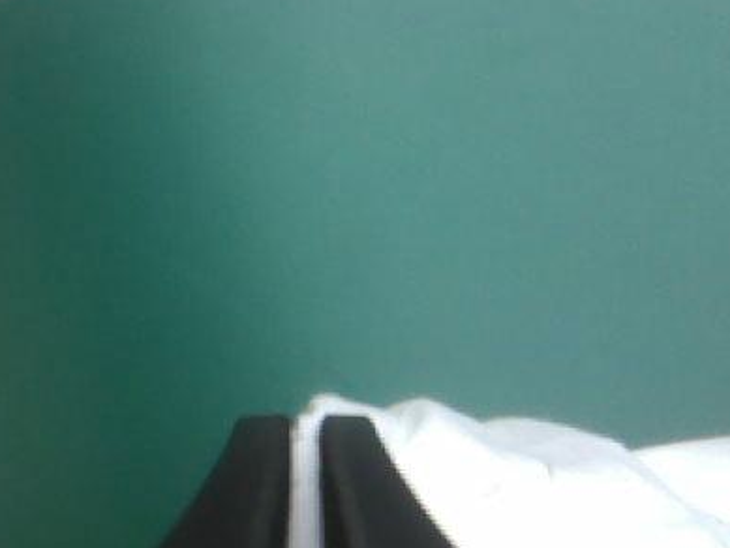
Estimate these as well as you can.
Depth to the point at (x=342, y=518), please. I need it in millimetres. Roughly 91 millimetres.
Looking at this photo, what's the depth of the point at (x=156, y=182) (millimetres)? Roughly 406 millimetres.
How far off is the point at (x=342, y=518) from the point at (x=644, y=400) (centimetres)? Roughly 27.6 centimetres.
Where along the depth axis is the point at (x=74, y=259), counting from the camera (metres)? Roughly 0.389 metres.
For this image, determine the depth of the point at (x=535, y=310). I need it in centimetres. Roughly 36.5 centimetres.
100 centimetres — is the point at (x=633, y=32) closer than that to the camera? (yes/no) Yes.
